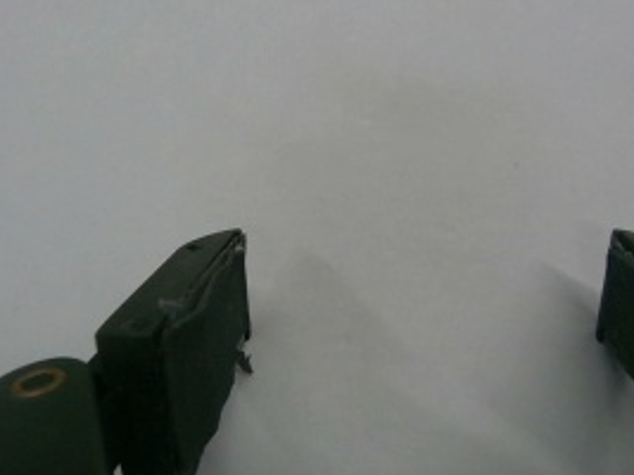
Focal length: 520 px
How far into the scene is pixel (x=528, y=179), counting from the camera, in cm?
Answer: About 12.0cm.
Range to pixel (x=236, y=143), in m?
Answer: Looks like 0.134m.
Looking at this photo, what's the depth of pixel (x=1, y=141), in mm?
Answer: 141mm from the camera.
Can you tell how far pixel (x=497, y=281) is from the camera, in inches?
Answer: Pixel (x=497, y=281) sits about 4.3in away.
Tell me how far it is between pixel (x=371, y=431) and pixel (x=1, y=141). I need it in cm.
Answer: Estimated: 11.7cm.
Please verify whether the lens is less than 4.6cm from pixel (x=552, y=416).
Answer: No.
